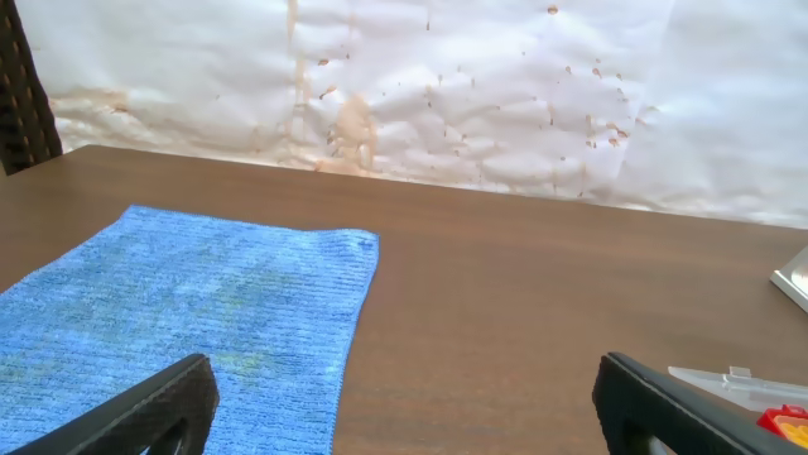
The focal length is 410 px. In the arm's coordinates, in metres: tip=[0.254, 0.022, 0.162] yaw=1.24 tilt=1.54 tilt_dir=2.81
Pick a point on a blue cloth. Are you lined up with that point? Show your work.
Blue cloth: at (183, 285)
Going straight down, the gripper lands: below the picture
Offset right in the picture ≈ -0.194 m
Offset up in the picture ≈ 0.222 m
Picture right, in the arm's axes = (cos(yaw), sin(yaw)) = (cos(1.24), sin(1.24)) = (0.325, 0.946)
Picture up, in the arm's axes = (-sin(yaw), cos(yaw)) = (-0.946, 0.325)
Move = offset right × picture right + offset up × picture up = -0.194 × (0.325, 0.946) + 0.222 × (-0.946, 0.325) = (-0.273, -0.111) m
Target = tip + move = (0.254, 0.022) + (-0.273, -0.111) = (-0.019, -0.089) m
Distance to move = √((-0.273)² + (-0.111)²) = 0.295 m
Lined up (within 0.02 m)? 0.295 ≥ 0.02, so no
